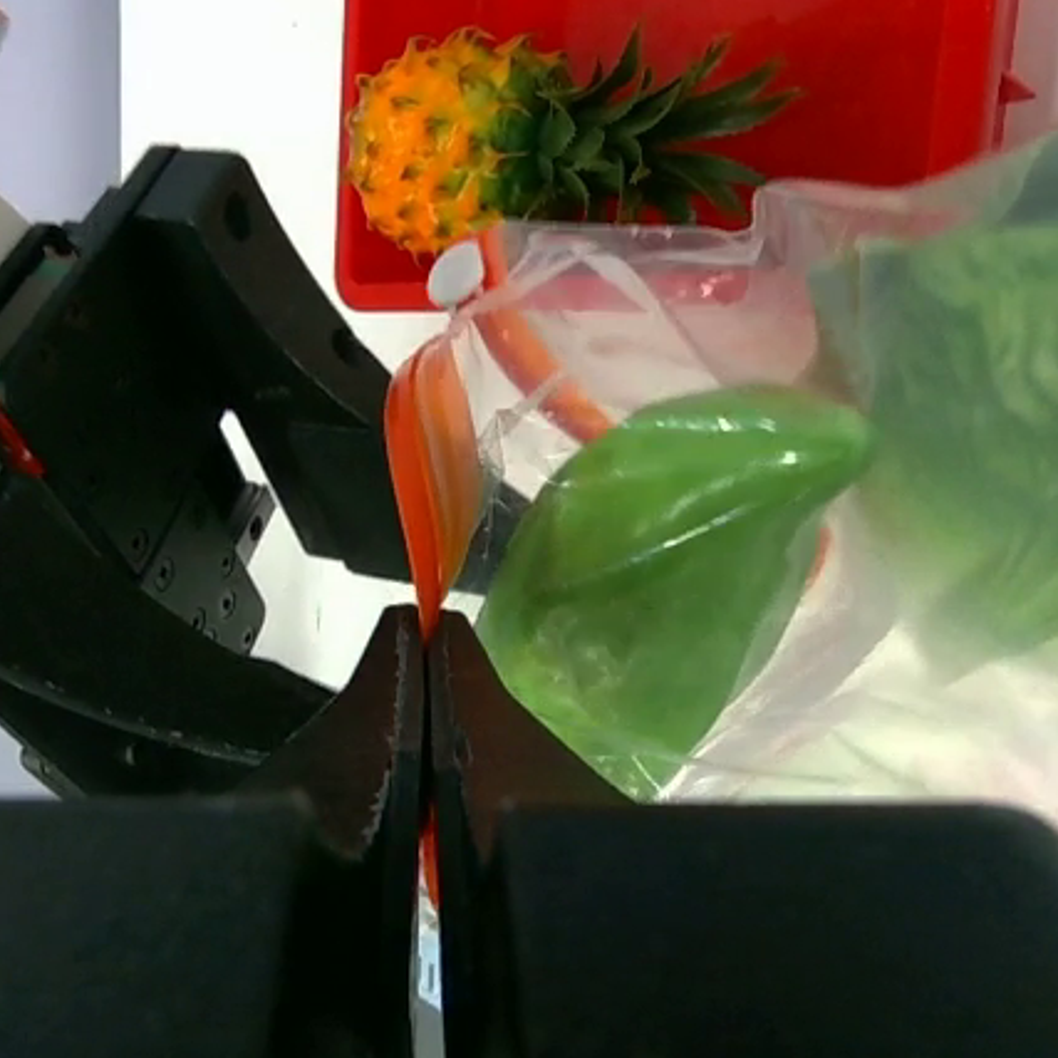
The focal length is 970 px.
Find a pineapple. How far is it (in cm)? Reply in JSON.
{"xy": [474, 130], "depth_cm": 38.6}
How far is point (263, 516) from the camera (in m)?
0.214
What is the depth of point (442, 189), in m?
0.402
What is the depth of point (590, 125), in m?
0.370
